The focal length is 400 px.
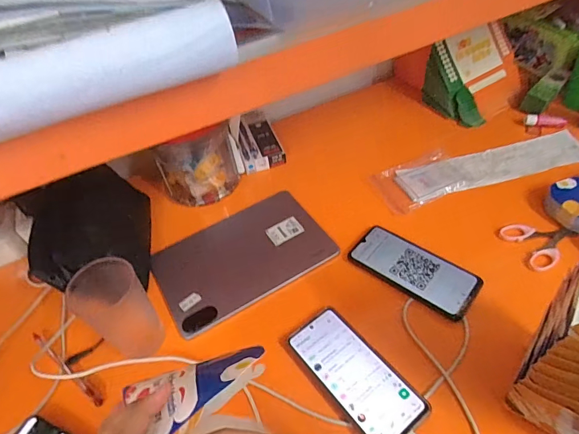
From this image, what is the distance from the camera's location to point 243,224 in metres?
0.64

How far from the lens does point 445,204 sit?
0.62 meters

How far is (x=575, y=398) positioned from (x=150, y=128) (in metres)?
0.42

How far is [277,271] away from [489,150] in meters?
0.44

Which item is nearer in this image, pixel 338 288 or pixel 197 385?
pixel 197 385

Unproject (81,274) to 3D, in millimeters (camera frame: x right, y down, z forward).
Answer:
(-238, 66, 456)

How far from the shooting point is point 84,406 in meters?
0.48

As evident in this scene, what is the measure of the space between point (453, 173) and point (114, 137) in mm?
551

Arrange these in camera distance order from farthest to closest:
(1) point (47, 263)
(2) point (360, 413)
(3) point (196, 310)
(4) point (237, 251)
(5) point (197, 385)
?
(4) point (237, 251)
(3) point (196, 310)
(1) point (47, 263)
(2) point (360, 413)
(5) point (197, 385)

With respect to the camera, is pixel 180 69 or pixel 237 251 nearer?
pixel 180 69

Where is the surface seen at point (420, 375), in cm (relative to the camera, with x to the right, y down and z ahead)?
(15.3, 18.5, 46.6)

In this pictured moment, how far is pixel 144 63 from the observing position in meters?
0.27

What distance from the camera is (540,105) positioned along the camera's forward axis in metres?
0.73

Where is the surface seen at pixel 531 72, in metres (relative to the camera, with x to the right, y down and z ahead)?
(0.512, -0.306, 0.844)

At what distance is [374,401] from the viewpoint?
443 millimetres

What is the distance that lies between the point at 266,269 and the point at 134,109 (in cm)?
30.9

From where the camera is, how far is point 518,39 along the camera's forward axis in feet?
2.74

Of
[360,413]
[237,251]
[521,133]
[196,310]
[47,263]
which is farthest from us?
[521,133]

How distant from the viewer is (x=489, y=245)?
23.37 inches

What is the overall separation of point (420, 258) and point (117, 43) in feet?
1.50

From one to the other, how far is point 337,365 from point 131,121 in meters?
0.35

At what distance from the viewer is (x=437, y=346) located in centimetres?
48.3

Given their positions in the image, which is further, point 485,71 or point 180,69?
point 485,71
